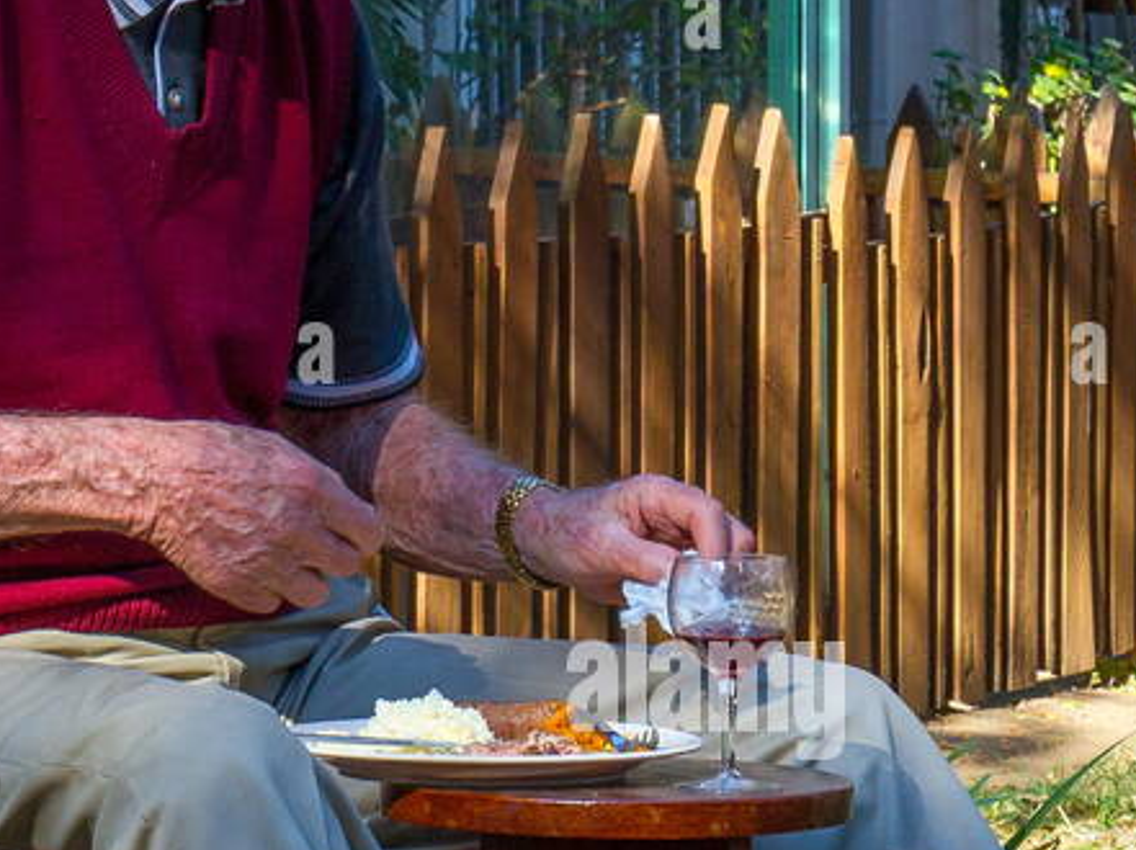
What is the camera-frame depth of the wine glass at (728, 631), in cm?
442.6
